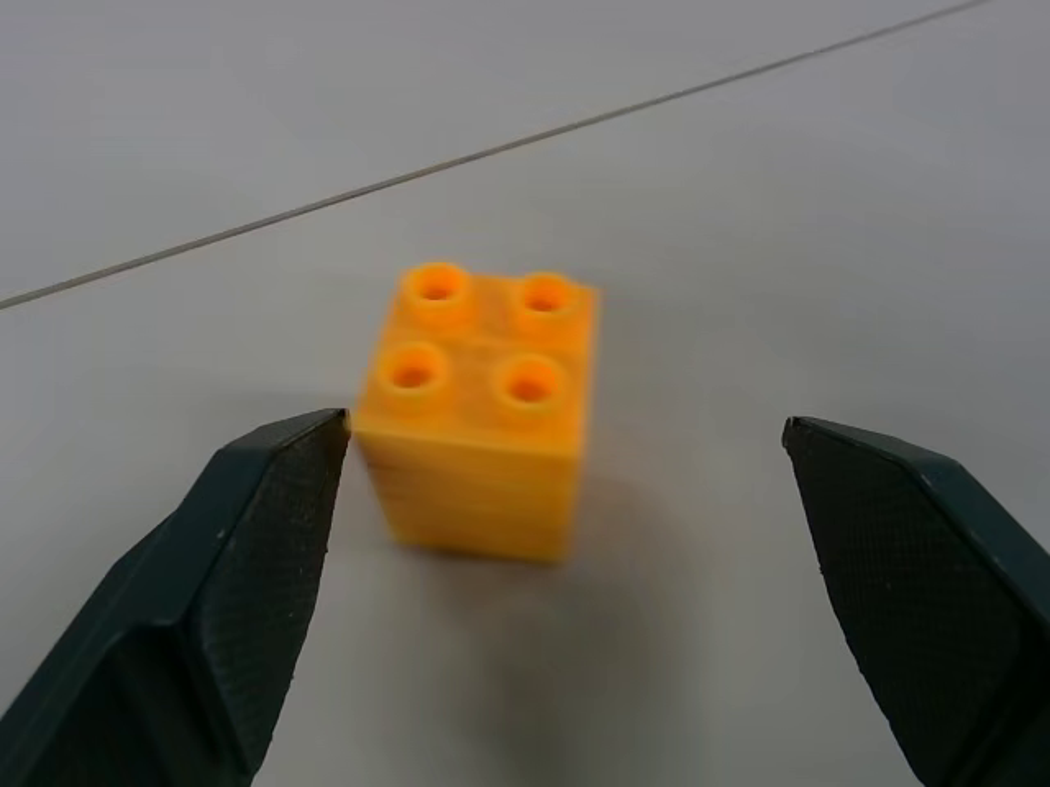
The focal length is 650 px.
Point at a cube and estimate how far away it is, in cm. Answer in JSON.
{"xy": [484, 410], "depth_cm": 9.3}
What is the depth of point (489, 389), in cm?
9.5
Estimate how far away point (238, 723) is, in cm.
6.2
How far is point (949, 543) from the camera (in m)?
0.065
